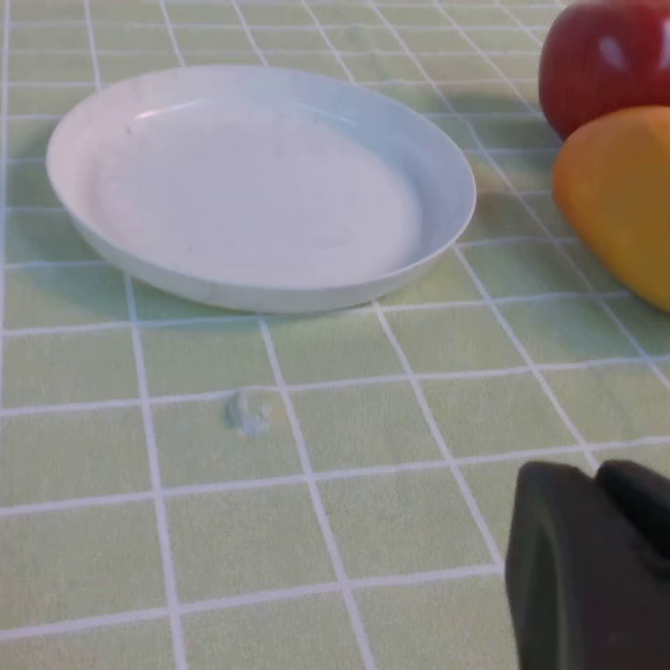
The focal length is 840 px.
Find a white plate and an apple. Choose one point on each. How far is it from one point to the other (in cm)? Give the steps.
White plate: pixel (260, 189), depth: about 38.6 cm
Apple: pixel (613, 55), depth: about 39.4 cm
Offset in the image plane: about 17.5 cm
Depth offset = 39.4 - 38.6 = 0.8 cm
Distance = sqrt(offset in the image plane^2 + depth offset^2) = sqrt(17.5^2 + 0.8^2) = 17.5 cm
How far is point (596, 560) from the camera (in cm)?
8.4
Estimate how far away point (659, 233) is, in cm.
32.0
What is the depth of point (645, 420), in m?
0.297
